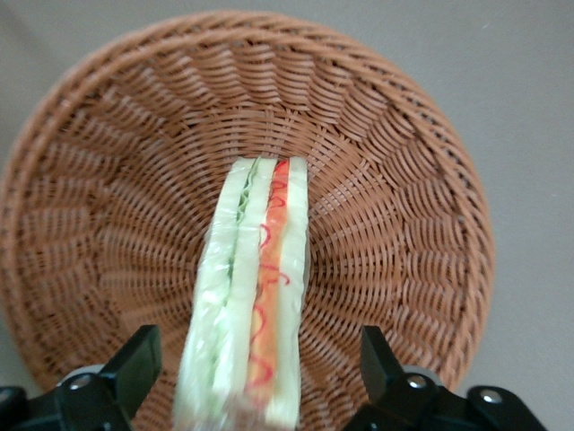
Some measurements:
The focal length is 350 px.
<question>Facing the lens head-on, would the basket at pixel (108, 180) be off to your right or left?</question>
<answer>Right.</answer>
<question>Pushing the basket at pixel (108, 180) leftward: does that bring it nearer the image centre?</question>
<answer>No.</answer>
